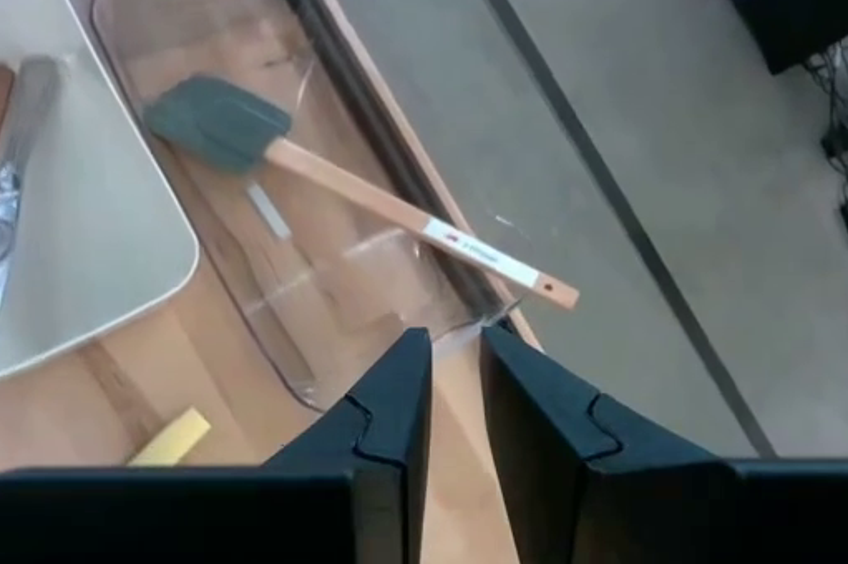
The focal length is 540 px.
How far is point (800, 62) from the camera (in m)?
2.07
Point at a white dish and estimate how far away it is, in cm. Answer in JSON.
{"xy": [108, 247], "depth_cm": 33.3}
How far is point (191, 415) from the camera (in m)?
0.32
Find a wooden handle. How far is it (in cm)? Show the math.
Pixel: (286, 153)
Opposite edges: (269, 146), (574, 303)
Size in the image = √((574 - 269)² + (303 - 146)²) = 343 px
True size ≈ 21.4 cm
Depth = focal length × true size / size in the image = 540 × 21.4 / 343 = 33.7 cm
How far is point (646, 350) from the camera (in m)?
1.56
